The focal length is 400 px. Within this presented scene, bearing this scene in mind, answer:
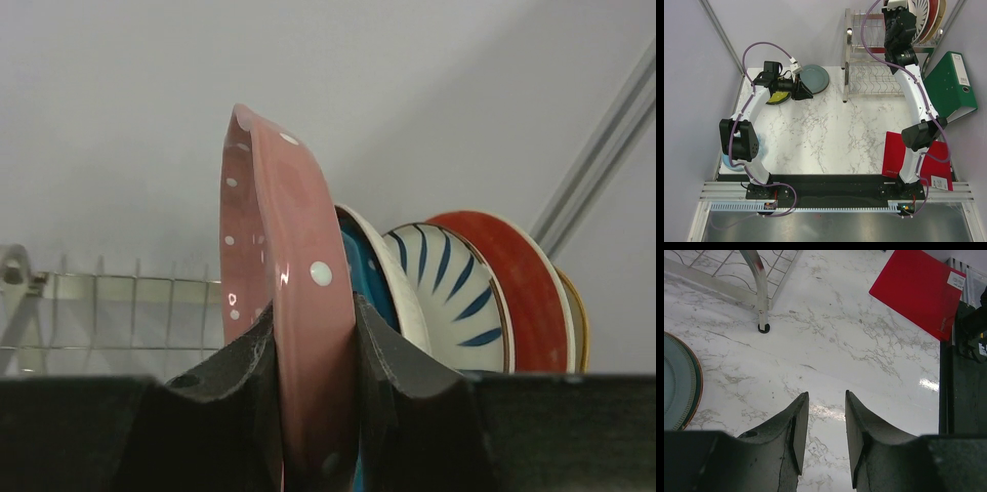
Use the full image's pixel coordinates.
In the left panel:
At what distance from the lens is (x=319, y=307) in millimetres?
105

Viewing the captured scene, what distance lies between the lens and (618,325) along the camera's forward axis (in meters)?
0.399

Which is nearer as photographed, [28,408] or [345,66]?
[28,408]

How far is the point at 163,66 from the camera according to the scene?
283 mm

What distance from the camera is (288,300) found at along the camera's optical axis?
0.335 feet

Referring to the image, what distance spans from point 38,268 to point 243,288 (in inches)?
8.74

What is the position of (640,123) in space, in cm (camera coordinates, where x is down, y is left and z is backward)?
(-12.3, -31.3, -39.6)

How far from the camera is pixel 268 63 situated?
300 mm

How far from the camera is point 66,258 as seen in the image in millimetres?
346

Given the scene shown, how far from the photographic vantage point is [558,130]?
1.328ft

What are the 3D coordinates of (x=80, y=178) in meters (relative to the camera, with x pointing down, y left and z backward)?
(-0.053, 0.193, -0.312)

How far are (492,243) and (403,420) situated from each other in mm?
282

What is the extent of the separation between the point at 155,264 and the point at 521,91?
0.377 metres

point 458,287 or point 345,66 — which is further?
point 345,66

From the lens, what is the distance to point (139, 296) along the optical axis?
369 mm

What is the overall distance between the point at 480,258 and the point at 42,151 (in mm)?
325

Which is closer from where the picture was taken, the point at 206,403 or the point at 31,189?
the point at 206,403
